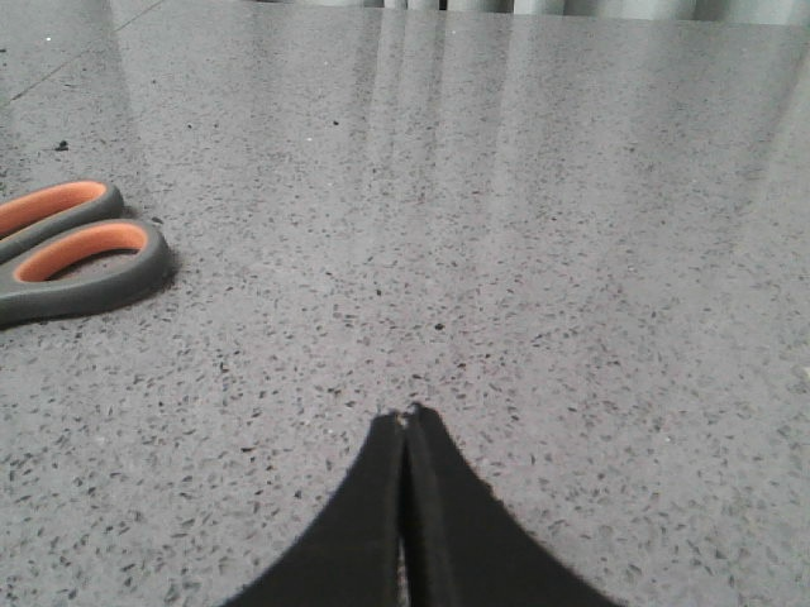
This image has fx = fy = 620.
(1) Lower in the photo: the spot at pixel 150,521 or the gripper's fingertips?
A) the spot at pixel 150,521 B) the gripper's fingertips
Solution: A
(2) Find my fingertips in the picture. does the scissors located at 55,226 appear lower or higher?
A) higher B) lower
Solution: A
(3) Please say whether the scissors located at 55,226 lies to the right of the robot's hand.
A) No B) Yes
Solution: A
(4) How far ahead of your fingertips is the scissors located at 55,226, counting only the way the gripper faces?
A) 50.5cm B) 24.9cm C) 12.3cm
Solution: C
